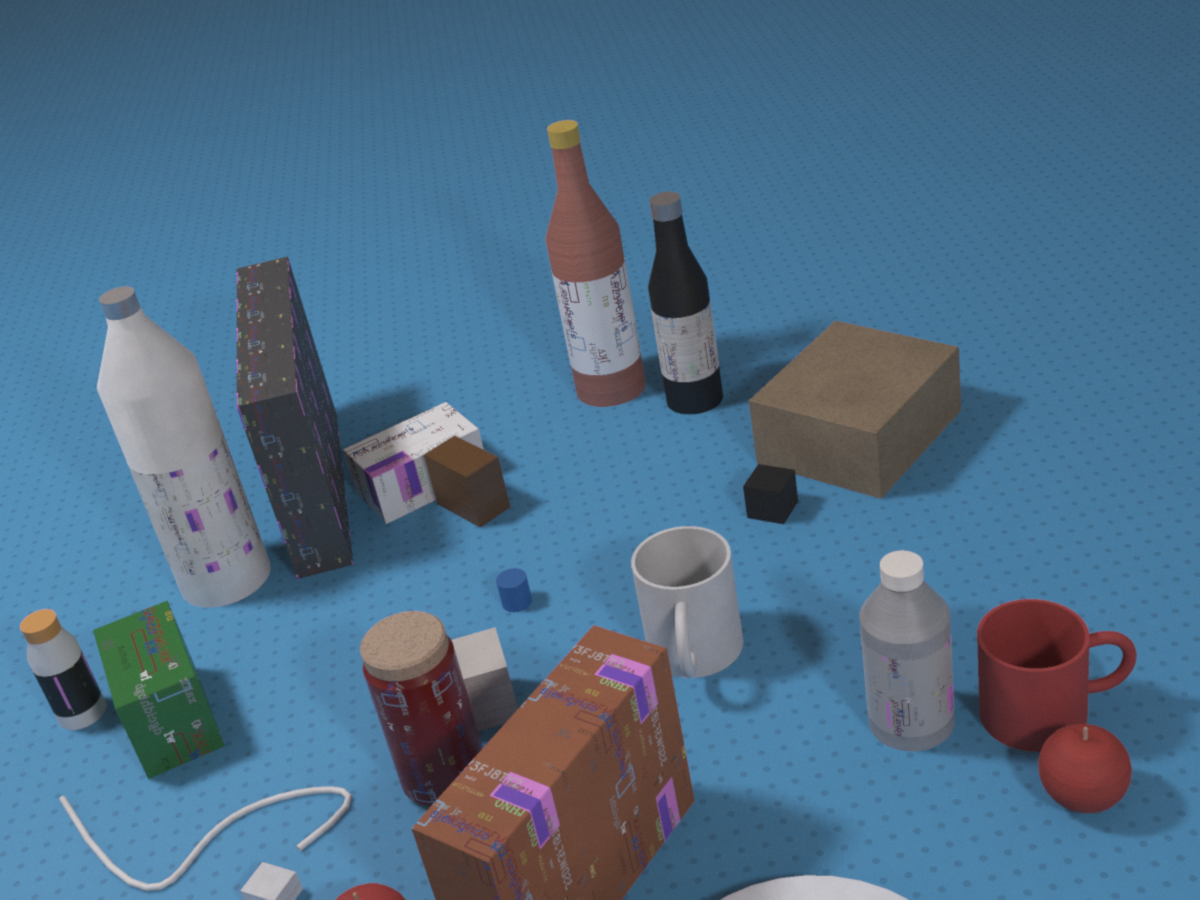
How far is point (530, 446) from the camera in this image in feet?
5.080

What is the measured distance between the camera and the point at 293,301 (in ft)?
4.902

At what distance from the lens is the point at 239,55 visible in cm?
282.7

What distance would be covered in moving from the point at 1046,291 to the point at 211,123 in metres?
1.504

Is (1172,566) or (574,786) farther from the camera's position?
(1172,566)

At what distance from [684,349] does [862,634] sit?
19.22 inches

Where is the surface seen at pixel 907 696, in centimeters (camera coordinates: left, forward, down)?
(-22.3, 108.8, 17.9)

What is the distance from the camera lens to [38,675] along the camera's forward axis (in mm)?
1263

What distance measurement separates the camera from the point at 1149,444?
4.533ft

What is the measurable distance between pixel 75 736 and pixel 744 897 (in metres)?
0.618

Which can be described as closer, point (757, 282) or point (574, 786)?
point (574, 786)

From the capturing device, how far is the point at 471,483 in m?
1.416

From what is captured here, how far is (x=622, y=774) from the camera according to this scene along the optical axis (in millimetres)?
1012

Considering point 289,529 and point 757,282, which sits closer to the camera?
point 289,529

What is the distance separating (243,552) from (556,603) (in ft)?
0.996

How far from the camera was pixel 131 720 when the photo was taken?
119.5 cm

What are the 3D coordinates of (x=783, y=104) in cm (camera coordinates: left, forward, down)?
(-26.9, 219.6, -50.7)
